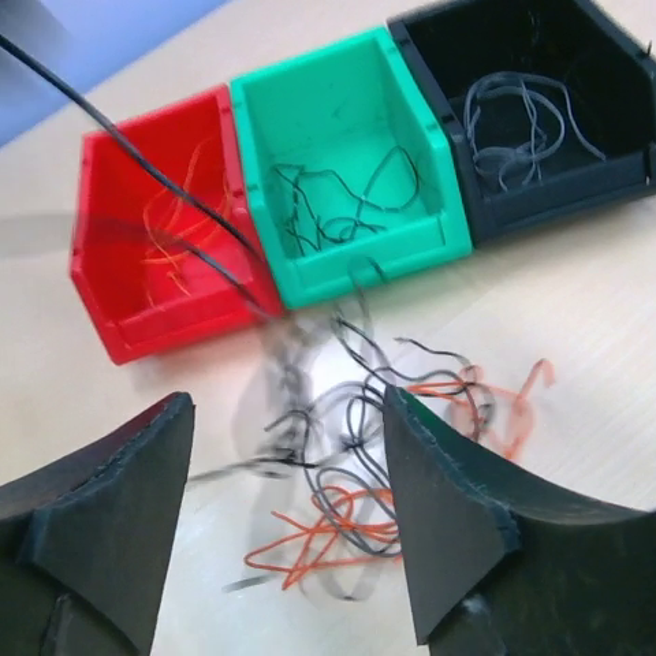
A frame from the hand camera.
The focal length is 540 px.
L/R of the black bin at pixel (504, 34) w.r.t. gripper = right
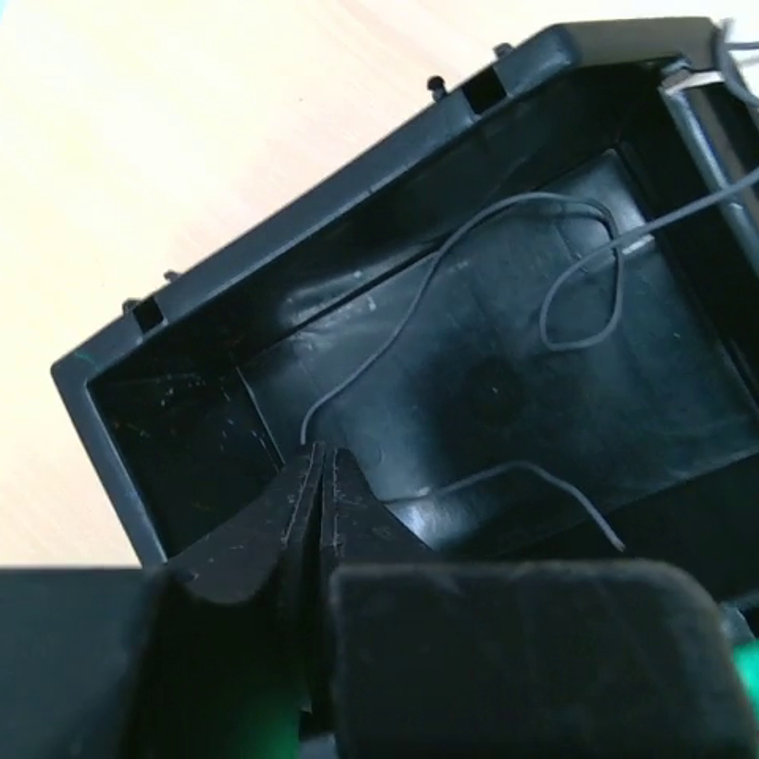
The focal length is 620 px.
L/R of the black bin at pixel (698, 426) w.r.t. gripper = right
